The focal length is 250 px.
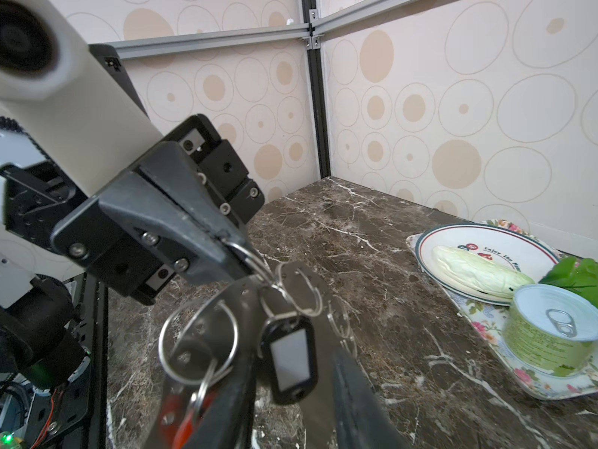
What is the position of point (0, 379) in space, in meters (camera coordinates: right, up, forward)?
(-0.466, -0.227, 0.381)

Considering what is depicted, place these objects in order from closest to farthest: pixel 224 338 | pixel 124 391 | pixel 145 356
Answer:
pixel 224 338
pixel 124 391
pixel 145 356

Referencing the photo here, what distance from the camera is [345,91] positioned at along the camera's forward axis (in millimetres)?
753

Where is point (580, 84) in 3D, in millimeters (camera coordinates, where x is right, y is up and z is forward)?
(426, 200, 389)

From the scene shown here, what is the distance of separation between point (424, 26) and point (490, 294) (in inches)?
19.86

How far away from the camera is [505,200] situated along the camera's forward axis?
20.70 inches

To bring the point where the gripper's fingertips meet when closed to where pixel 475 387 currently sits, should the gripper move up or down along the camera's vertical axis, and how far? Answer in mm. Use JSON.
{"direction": "down", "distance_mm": 125}

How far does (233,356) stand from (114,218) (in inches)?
3.24

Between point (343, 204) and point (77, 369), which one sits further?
point (343, 204)

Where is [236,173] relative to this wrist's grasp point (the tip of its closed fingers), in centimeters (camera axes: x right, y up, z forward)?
(-3.9, 8.2, 7.2)

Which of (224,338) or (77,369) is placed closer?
(224,338)

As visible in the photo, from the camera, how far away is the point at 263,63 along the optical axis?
2.338 ft

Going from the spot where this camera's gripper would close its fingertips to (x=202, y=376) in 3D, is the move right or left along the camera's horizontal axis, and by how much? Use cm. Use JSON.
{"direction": "left", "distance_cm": 2.8}

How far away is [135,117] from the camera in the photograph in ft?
0.429

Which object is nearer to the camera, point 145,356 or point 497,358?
point 497,358

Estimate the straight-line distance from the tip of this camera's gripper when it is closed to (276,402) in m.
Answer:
0.016

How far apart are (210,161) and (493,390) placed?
373 millimetres

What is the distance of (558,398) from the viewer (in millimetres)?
262

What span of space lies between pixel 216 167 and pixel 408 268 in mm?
413

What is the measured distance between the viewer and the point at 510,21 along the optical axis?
42.0cm

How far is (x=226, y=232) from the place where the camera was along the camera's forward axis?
0.291 ft

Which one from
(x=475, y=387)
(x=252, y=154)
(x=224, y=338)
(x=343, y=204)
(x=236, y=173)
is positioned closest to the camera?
(x=224, y=338)

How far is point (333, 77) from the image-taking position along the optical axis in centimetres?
76.9

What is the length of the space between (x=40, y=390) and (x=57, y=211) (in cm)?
35.1

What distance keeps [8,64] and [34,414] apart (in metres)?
0.463

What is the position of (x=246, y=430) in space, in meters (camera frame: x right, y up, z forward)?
(-0.017, -0.061, 0.080)

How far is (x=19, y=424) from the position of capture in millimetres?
335
